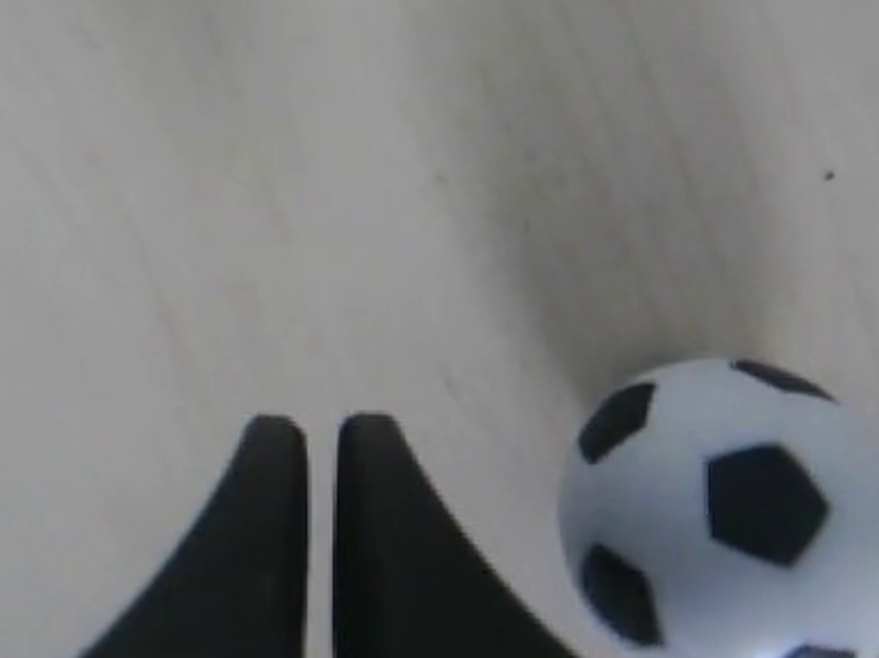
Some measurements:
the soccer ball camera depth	4in
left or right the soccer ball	Right
